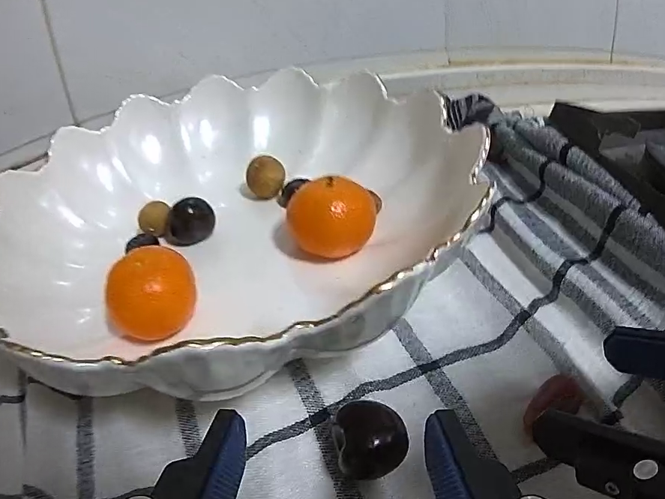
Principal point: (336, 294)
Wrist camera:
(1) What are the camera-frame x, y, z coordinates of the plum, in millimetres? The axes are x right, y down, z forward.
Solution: (12, 47, 151)
